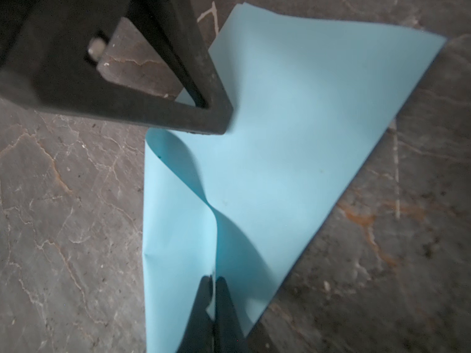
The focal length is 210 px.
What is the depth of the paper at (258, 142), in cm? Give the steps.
Actual span ~ 16.5 cm
Endpoints: (145, 310), (340, 21)
Span in pixels = sqrt((340 - 145)**2 + (310 - 21)**2) = 349 px
Distance = focal length * actual span / span in pixels = 210 * 16.5 / 349 = 9.9 cm
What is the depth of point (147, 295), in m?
0.108
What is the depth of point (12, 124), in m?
0.182
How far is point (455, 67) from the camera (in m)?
0.083
